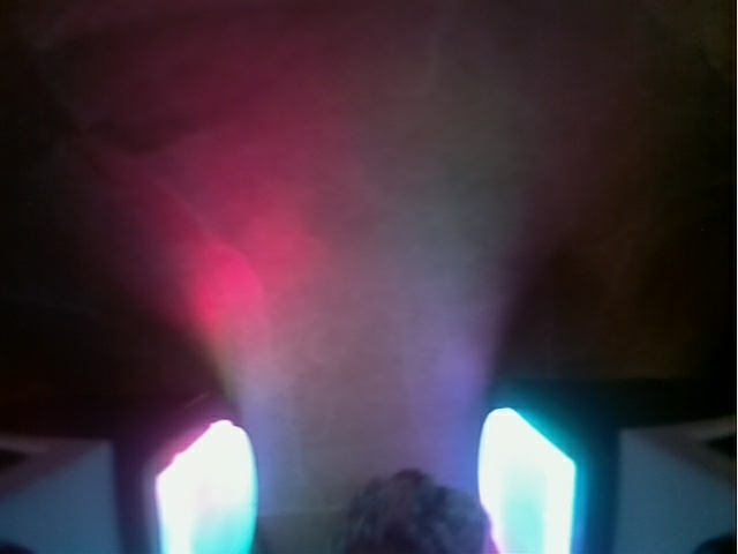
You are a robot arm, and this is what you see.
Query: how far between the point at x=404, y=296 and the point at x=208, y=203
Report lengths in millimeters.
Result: 47 millimeters
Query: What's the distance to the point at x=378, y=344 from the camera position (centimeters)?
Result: 8.6 centimeters
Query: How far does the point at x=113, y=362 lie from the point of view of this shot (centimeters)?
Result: 8.6 centimeters
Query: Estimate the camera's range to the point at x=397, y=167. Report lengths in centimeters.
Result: 8.0 centimeters
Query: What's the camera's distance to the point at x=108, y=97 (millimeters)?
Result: 76 millimeters
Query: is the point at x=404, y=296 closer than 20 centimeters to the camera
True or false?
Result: True
